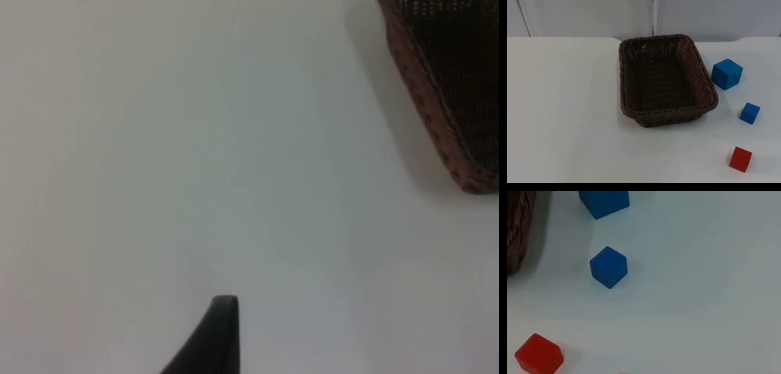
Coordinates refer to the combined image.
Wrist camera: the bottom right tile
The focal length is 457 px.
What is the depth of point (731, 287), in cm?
49.2
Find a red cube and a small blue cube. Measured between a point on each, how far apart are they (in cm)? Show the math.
Red cube: pixel (538, 356), depth ~ 41.4 cm
Small blue cube: pixel (610, 267), depth ~ 48.2 cm
Offset in the image plane ~ 10.0 cm
Depth offset = 48.2 - 41.4 = 6.8 cm
Distance = sqrt(offset in the image plane**2 + depth offset**2) = sqrt(10.0**2 + 6.8**2) = 12.1 cm
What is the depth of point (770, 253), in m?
0.523
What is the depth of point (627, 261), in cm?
52.4
